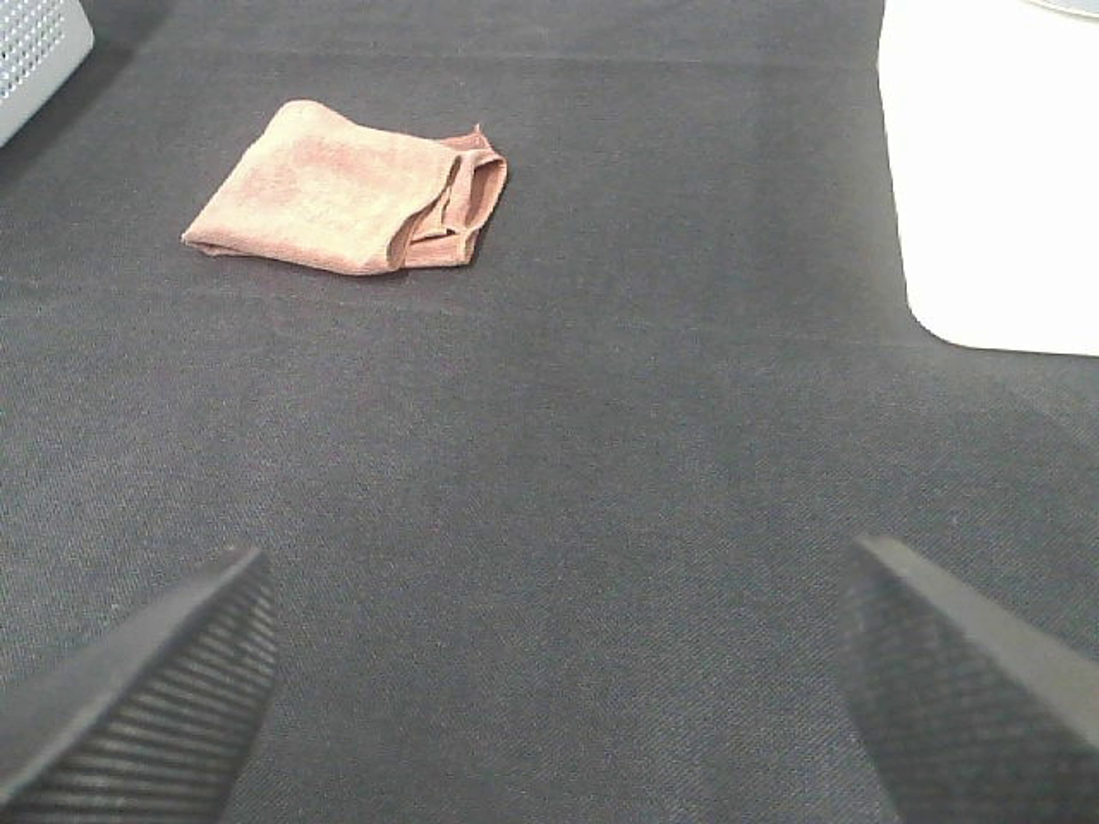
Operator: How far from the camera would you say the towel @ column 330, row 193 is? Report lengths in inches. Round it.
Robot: The depth is 23 inches.
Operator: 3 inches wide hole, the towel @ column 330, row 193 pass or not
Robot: No.
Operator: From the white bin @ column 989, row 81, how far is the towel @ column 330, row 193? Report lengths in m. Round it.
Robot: The distance is about 0.39 meters.
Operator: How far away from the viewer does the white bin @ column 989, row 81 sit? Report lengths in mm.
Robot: Approximately 366 millimeters.
